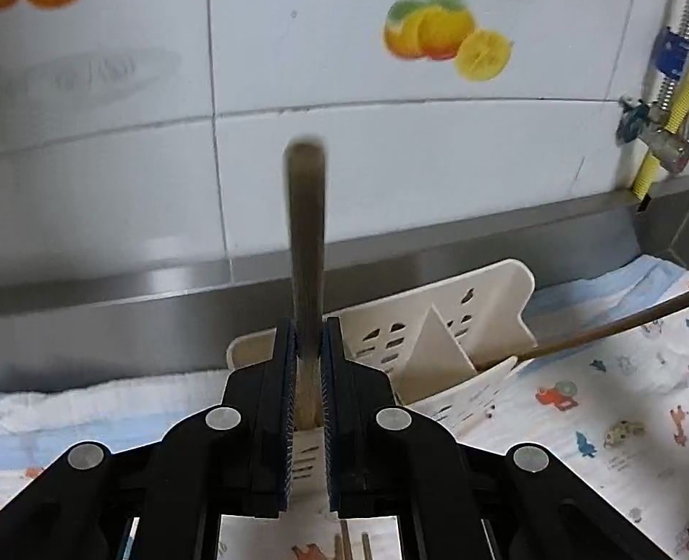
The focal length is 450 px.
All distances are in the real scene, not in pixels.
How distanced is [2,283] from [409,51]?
32.4 centimetres

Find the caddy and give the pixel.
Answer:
(450,322)

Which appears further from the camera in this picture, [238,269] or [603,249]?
[603,249]

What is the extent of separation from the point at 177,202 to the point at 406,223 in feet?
0.576

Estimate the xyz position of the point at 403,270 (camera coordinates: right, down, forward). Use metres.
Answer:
(0.047, -0.007, 0.351)

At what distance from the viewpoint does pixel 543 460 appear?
0.070 m

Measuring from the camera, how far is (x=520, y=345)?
298 mm

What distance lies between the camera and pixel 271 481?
0.237 ft

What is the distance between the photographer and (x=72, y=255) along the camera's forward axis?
0.262 metres

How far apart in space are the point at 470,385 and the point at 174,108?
0.219 meters

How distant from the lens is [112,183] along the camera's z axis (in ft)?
0.778

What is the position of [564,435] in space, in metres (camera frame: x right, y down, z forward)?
(0.198, 0.145, 0.350)

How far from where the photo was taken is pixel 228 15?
0.628 feet

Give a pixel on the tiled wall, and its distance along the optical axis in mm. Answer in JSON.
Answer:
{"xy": [233, 155], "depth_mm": 254}

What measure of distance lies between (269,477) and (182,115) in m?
0.211

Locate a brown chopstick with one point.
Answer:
[305,257]

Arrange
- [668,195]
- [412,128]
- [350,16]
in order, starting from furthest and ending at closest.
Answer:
[668,195]
[412,128]
[350,16]

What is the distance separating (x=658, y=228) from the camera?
0.501 meters

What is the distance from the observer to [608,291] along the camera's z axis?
0.478 metres

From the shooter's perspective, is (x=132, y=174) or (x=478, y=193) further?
(x=478, y=193)
